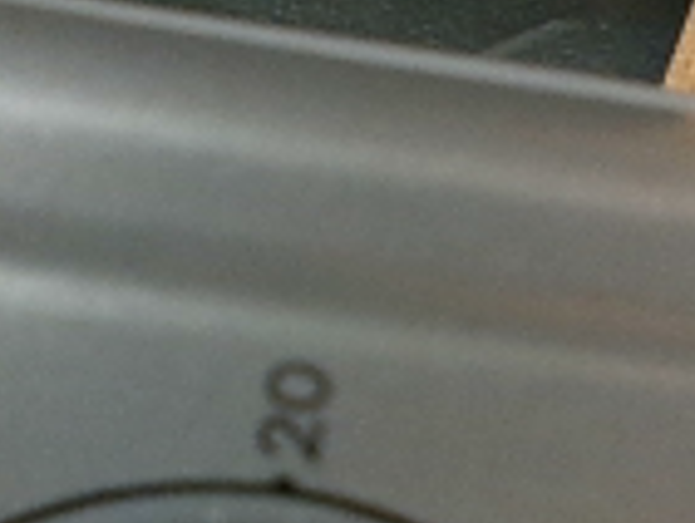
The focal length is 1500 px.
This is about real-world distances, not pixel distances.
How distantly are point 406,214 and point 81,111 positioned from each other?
1.4 centimetres

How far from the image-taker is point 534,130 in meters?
0.065

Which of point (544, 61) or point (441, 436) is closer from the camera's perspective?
point (441, 436)

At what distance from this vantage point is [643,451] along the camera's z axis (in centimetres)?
6.4

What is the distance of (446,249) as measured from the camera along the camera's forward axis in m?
0.063

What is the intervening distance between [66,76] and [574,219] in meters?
0.022

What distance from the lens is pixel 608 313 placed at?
6.4cm

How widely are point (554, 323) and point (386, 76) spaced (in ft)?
0.042

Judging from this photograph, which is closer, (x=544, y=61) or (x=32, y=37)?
(x=32, y=37)

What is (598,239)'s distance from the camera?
0.064 m

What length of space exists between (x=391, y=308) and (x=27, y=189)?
0.051ft

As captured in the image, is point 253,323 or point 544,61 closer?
point 253,323

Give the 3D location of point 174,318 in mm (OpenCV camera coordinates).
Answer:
(-7, 2, 61)

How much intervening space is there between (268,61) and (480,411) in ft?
0.057

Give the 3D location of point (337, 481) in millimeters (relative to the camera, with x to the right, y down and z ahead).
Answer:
(0, 9, 63)

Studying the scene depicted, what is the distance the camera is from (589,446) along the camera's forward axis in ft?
0.210

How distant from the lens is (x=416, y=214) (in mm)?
62

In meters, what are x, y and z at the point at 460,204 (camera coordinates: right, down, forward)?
(0.005, -0.002, 0.063)

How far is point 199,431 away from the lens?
6.2 cm

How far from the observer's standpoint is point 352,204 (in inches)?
2.44

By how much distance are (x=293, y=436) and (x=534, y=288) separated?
0.012m
